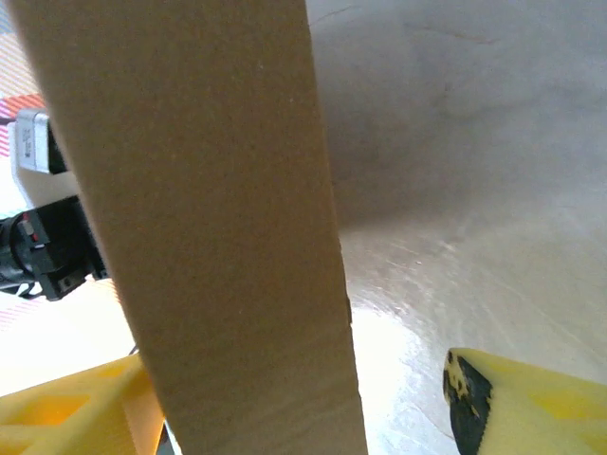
Query: How far back from the lens is the upright cardboard wall located at x=209, y=237? In inches, please. Just the number.
Result: 2.4
Query: Which object lies further away from the lens, the surface at x=556, y=184 or the surface at x=333, y=44?
Result: surface at x=333, y=44
Query: Please determine whether the surface at x=446, y=109 is closer to the camera than the surface at x=26, y=315.
Result: Yes
Query: For the surface at x=362, y=360 and the surface at x=482, y=98, how much farther from the camera is the first? In inches, please. Just the number.
Result: 4.0
Query: How far is it from the surface at x=26, y=315 over to the upright cardboard wall located at x=209, y=237? In inches, please. Just the number.
Result: 32.1
Query: How far does the surface at x=41, y=244 lie from the point of view of this shot? In inches, please. Just the number.
Result: 10.3
